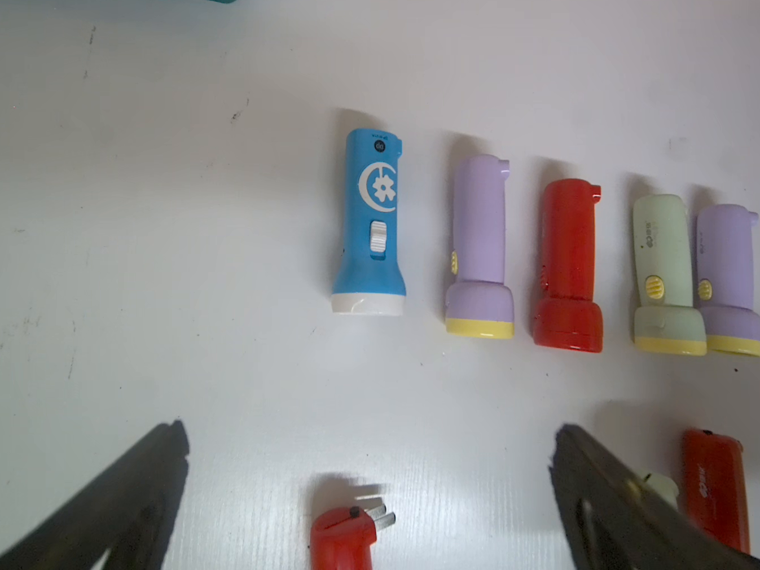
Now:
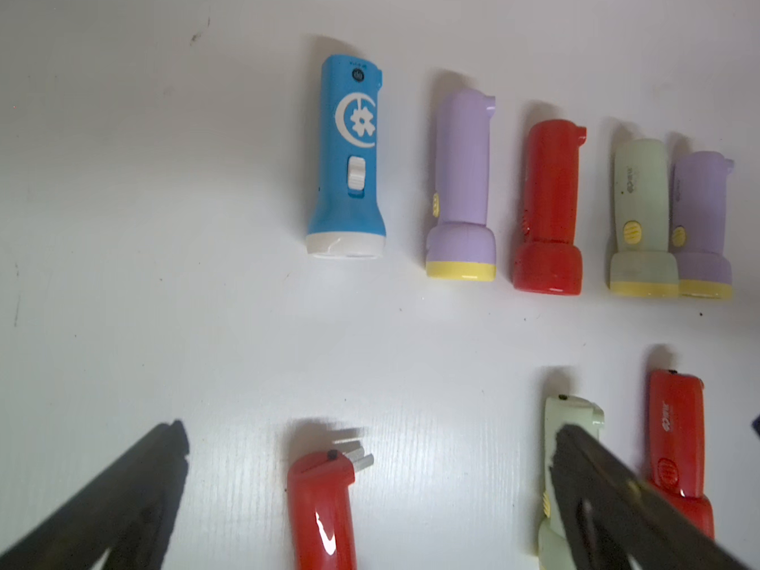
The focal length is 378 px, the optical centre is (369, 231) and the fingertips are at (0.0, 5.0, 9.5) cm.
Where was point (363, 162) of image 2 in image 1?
[384, 226]
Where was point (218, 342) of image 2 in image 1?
[247, 396]
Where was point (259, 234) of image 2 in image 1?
[287, 293]
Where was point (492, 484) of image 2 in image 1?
[518, 548]
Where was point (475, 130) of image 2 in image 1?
[491, 193]
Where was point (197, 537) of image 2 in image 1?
out of view
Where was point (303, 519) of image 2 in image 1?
out of view
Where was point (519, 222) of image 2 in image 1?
[537, 277]
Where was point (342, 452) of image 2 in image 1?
[364, 510]
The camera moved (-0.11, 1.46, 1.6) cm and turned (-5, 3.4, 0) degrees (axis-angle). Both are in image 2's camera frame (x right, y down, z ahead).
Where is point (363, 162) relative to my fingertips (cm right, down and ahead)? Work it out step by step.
In image 1: (384, 226)
Lens distortion: small, but non-square pixels can throw off triangulation
Estimated depth ≈ 22.0 cm
Right of the camera ≈ -0.4 cm
Down from the camera ≈ -3.8 cm
Offset = (right, down, depth) - fingertips = (-0.4, -3.8, 22.0) - (0.0, 5.0, 9.5) = (-0.4, -8.8, 12.5) cm
Is that point where the fingertips would close? no
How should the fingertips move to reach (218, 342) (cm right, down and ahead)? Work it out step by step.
In image 1: (247, 396)
Lens distortion: small, but non-square pixels can throw off triangulation
Estimated depth ≈ 22.7 cm
Right of the camera ≈ -9.1 cm
Down from the camera ≈ 6.3 cm
Offset = (right, down, depth) - fingertips = (-9.1, 6.3, 22.7) - (0.0, 5.0, 9.5) = (-9.1, 1.3, 13.2) cm
Is that point where the fingertips would close? no
